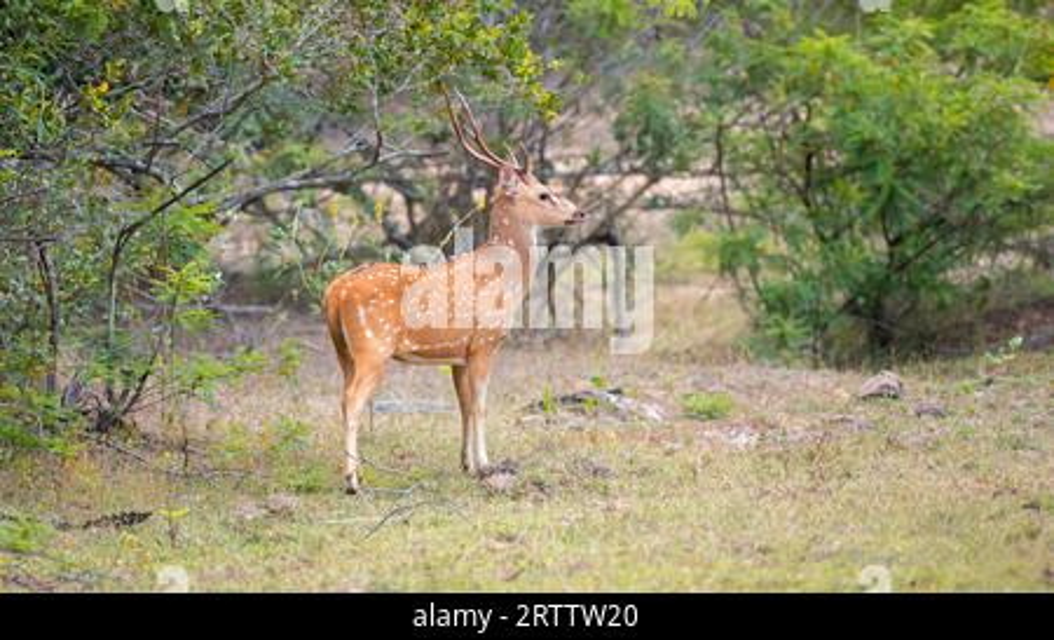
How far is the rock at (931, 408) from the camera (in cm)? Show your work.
Edges: (913, 408), (946, 410)
Physical span ~ 21.3 cm
Apparent span = sqrt((946 - 913)**2 + (410 - 408)**2) = 33 px
Focal length ~ 1750 px
Depth = focal length * physical span / apparent span = 1750 * 21.3 / 33 = 1129.5 cm
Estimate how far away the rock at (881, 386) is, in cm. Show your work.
Edges: (859, 388), (904, 388)
Physical span ~ 31.3 cm
Apparent span = 904 - 859 = 45 px
Depth = focal length * physical span / apparent span = 1750 * 31.3 / 45 = 1217.2 cm
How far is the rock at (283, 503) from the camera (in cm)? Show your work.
Edges: (264, 504), (298, 505)
Physical span ~ 18.0 cm
Apparent span = sqrt((298 - 264)**2 + (505 - 504)**2) = 34 px
Depth = focal length * physical span / apparent span = 1750 * 18.0 / 34 = 926.5 cm
